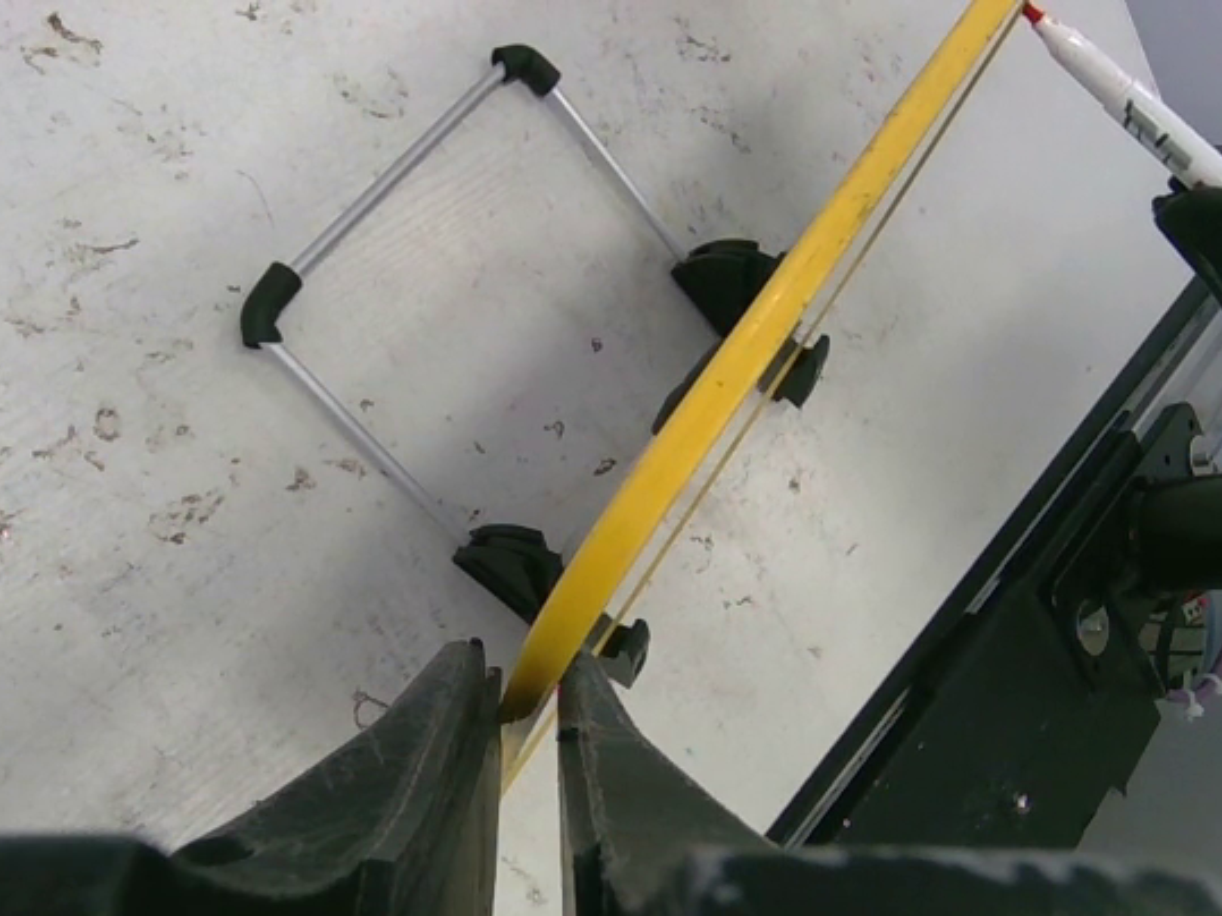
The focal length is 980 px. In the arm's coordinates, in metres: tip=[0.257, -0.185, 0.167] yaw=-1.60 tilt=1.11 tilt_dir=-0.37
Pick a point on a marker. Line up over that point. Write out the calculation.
Marker: pixel (1193, 159)
Where the gripper would land: (238, 668)
Gap right in the picture ≈ 0.200 m
Gap up in the picture ≈ 0.137 m
Picture right, in the arm's axes = (cos(yaw), sin(yaw)) = (cos(-1.60), sin(-1.60)) = (-0.029, -1.000)
Picture up, in the arm's axes = (-sin(yaw), cos(yaw)) = (1.000, -0.029)
Move = gap right × picture right + gap up × picture up = 0.200 × (-0.029, -1.000) + 0.137 × (1.000, -0.029) = (0.131, -0.204) m
Target = tip + move = (0.257, -0.185) + (0.131, -0.204) = (0.388, -0.389) m
Distance to move = √(0.131² + (-0.204)²) = 0.242 m
Already lined up (within 0.02 m)? 0.242 ≥ 0.02, so no
